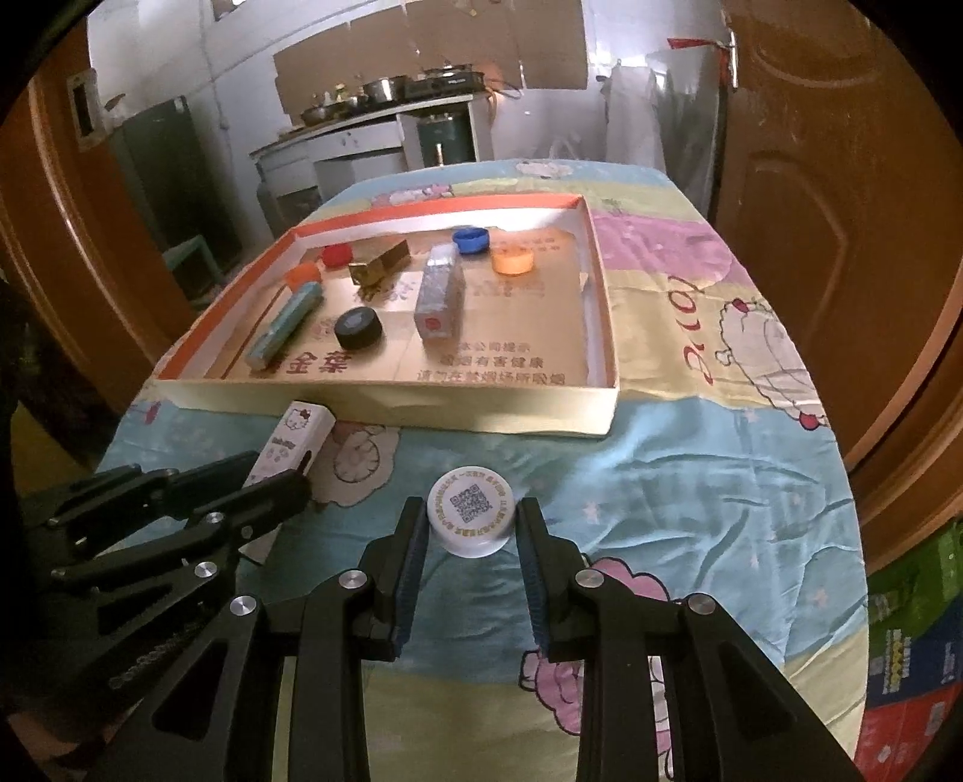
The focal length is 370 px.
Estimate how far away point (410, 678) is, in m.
0.107
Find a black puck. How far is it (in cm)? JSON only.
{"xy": [359, 329], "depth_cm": 21.5}
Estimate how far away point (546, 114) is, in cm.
144.4
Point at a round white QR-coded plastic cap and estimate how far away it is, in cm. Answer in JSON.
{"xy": [469, 503], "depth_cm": 11.8}
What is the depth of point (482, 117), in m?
1.291
